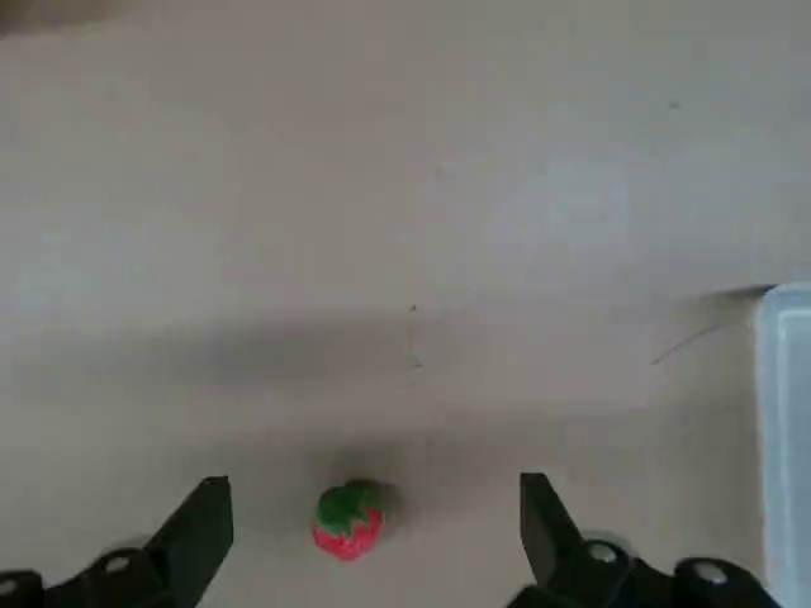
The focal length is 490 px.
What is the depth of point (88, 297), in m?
0.25
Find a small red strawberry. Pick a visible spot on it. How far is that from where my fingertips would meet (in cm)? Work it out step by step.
Where the fingertips would meet: pixel (380, 478), depth: about 15.6 cm
Small red strawberry: pixel (347, 525), depth: about 22.4 cm
Ahead = object depth - fingertip depth = 22.4 - 15.6 = 6.8 cm
Right of the fingertips: about -1.9 cm
Down from the fingertips: about 4.6 cm
Total distance = sqrt(ahead^2 + right^2 + down^2) = sqrt(6.8^2 + (-1.9)^2 + 4.6^2) = 8.4 cm
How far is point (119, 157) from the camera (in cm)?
24.4
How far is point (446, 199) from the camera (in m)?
0.24
